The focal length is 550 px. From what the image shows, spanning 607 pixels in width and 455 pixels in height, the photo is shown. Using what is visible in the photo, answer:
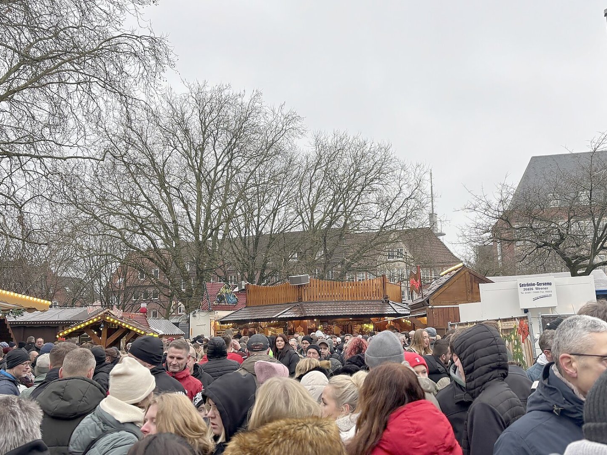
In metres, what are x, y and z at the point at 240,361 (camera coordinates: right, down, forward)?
(-1.07, 2.27, 9.36)

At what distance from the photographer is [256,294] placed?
25245 millimetres

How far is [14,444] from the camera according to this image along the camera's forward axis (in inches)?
106

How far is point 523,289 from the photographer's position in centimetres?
1345

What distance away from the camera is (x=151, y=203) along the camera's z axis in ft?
103

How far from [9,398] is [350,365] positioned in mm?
4079

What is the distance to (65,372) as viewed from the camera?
455 cm

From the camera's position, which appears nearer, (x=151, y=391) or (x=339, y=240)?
(x=151, y=391)

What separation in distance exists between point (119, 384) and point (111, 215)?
25.9m

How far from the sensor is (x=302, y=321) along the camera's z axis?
22.5m

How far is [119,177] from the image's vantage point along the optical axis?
1224 cm

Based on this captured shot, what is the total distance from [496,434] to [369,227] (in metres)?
33.1

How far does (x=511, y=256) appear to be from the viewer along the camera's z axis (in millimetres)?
34040

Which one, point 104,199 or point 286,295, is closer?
point 104,199

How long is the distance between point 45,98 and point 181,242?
2492cm

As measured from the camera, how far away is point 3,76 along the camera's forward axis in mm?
8686

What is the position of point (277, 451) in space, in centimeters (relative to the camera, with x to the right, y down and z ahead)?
(-11, 95, 235)

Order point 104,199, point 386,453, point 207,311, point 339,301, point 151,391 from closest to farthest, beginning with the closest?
1. point 386,453
2. point 151,391
3. point 104,199
4. point 339,301
5. point 207,311

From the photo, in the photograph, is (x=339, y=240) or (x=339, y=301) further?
(x=339, y=240)

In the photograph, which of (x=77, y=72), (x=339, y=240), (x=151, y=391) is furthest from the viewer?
(x=339, y=240)

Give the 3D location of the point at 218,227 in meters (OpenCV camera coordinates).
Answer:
(-5.12, 0.01, 33.32)

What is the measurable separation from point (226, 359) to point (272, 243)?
2899 centimetres

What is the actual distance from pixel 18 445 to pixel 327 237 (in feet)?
110
